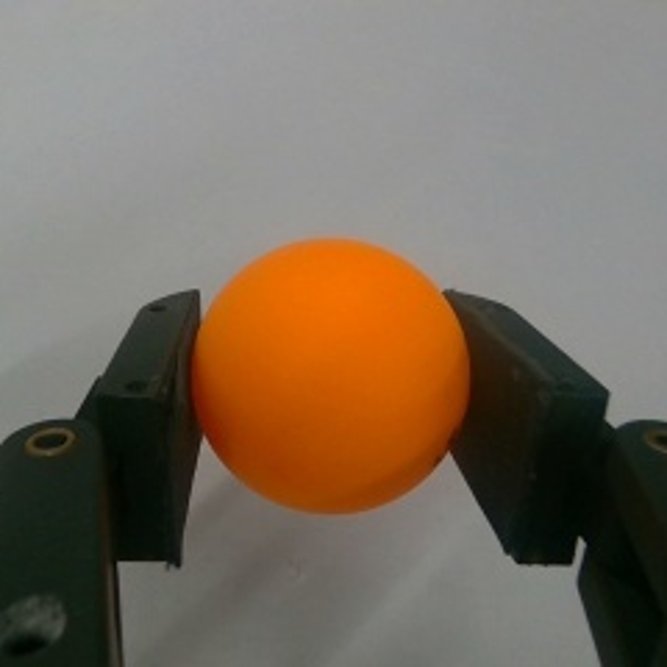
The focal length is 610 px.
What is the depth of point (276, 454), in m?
0.085
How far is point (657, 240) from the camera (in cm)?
18.9
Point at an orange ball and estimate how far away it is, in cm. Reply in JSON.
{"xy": [329, 348], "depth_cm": 8.2}
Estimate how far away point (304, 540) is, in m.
0.132
